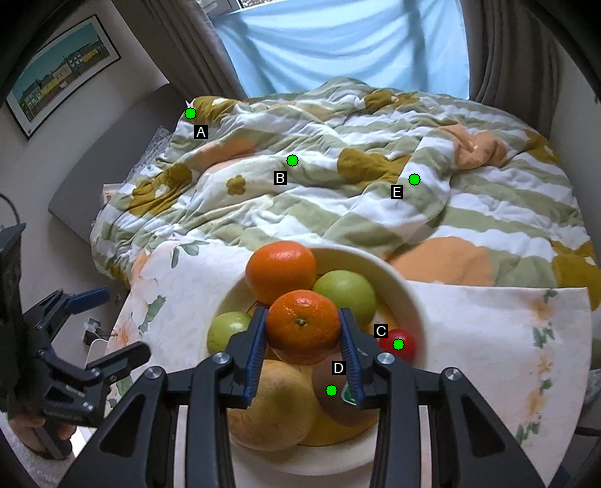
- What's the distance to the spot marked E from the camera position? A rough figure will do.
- Approx. 412 mm.
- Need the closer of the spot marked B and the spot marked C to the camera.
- The spot marked C.
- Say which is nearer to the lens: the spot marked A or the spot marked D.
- The spot marked D.
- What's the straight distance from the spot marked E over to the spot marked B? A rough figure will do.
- Approx. 333 mm.
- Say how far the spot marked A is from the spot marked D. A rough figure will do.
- Approx. 1146 mm.
